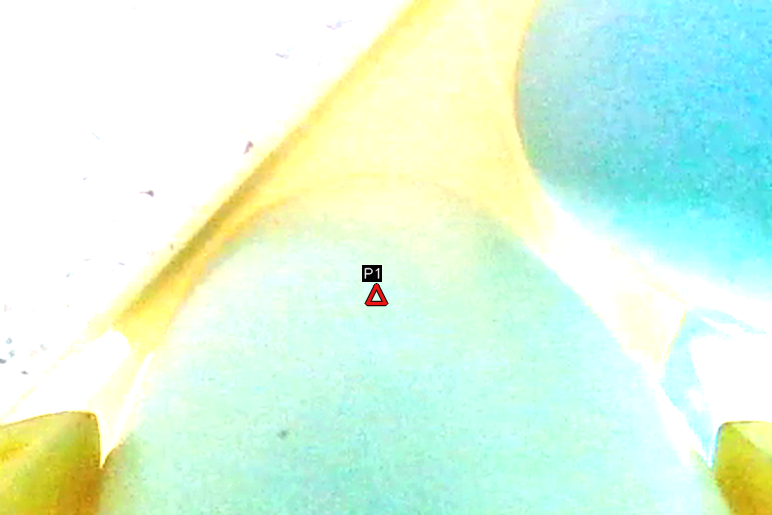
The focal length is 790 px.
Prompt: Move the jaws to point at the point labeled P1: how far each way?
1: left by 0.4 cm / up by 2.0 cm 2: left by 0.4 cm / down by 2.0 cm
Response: 1: left by 0.4 cm / up by 2.0 cm

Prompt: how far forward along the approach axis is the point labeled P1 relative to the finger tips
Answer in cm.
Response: 0.5 cm

